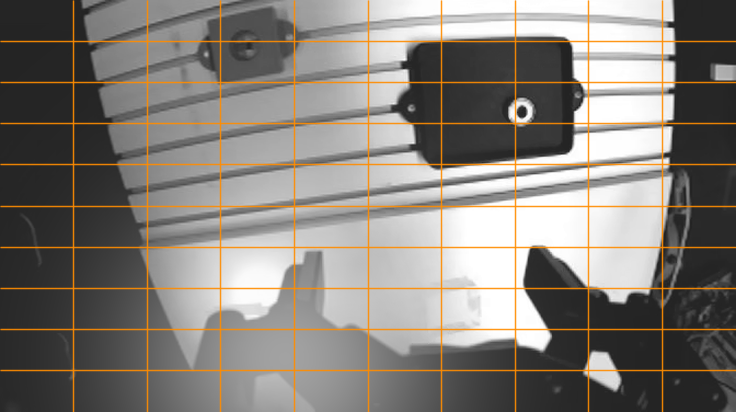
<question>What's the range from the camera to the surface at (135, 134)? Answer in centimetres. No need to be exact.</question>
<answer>Approx. 48 centimeters</answer>
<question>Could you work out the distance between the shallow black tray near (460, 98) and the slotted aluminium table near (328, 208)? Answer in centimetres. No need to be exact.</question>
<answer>Approx. 21 centimeters</answer>
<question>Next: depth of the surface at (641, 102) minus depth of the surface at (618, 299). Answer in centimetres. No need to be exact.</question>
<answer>Approx. -12 centimeters</answer>
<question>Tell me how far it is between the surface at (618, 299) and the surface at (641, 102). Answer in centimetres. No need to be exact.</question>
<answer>Approx. 33 centimeters</answer>
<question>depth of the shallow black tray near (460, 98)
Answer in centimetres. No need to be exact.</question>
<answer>Approx. 47 centimeters</answer>
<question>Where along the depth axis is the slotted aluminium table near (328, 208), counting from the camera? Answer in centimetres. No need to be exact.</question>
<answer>Approx. 53 centimeters</answer>
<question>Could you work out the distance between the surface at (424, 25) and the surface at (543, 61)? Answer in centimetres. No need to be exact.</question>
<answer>Approx. 16 centimeters</answer>
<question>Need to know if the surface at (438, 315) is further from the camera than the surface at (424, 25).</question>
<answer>Yes</answer>
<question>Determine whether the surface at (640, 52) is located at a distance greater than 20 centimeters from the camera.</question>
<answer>Yes</answer>
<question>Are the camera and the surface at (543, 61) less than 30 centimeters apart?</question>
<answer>No</answer>
